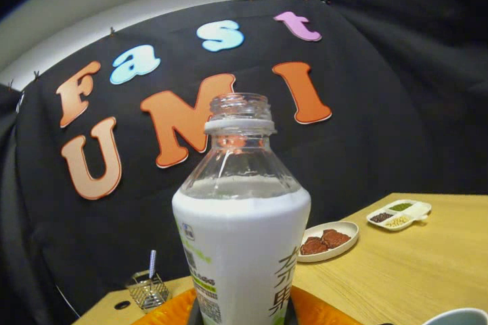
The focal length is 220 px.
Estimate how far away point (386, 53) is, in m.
0.74
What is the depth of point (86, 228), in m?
0.64
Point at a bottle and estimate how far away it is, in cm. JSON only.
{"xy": [241, 200], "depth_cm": 7.5}
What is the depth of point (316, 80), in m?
0.70
